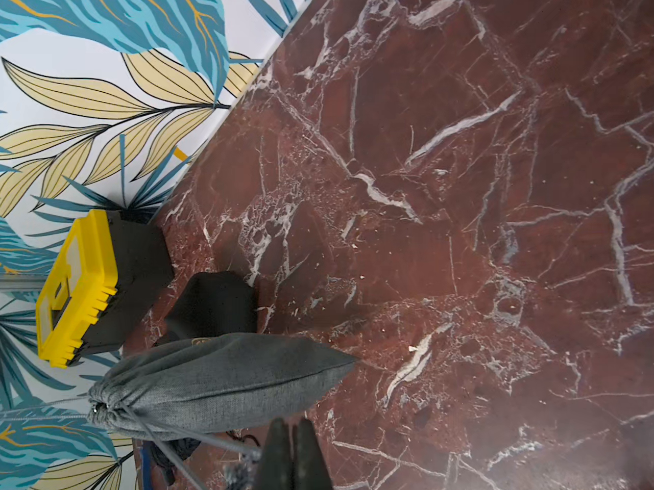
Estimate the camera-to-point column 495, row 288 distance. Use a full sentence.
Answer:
Looking through the camera, point column 495, row 288 is about 0.374 m away.
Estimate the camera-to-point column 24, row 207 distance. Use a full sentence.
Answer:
Looking through the camera, point column 24, row 207 is about 0.665 m away.
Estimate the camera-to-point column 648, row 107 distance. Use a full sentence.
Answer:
Looking through the camera, point column 648, row 107 is about 0.321 m away.
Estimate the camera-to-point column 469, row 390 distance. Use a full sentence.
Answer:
Looking through the camera, point column 469, row 390 is about 0.380 m away.
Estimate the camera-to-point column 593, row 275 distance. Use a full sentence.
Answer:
Looking through the camera, point column 593, row 275 is about 0.332 m away.
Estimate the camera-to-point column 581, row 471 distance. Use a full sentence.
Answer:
Looking through the camera, point column 581, row 471 is about 0.327 m away.
